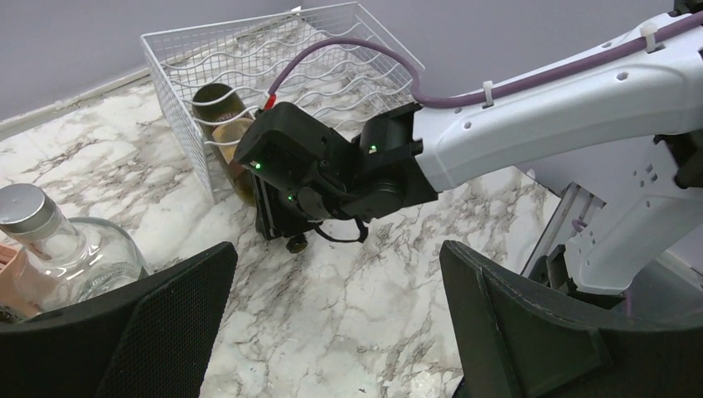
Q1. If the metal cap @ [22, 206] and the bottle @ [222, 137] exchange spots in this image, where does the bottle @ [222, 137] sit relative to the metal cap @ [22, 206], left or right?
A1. left

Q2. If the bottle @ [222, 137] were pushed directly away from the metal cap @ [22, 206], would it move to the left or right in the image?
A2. right

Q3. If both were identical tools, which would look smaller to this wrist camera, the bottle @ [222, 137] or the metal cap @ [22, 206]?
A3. the bottle

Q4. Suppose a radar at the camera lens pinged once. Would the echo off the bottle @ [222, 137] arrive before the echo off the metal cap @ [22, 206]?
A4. no

